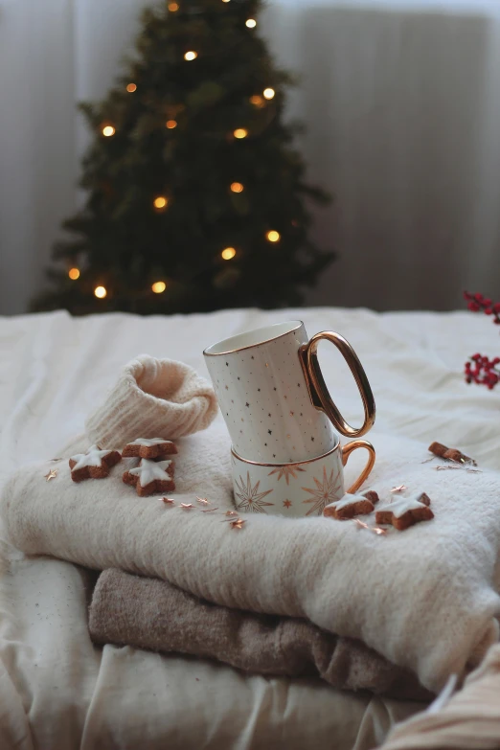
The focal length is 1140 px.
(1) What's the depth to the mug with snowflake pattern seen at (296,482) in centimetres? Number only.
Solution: 102.1
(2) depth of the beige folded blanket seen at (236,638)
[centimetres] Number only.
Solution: 92.6
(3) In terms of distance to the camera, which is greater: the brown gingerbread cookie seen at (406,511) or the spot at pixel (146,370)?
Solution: spot at pixel (146,370)
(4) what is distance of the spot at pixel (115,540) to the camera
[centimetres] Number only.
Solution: 98.6
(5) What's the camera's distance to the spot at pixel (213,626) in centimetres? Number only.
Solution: 92.8
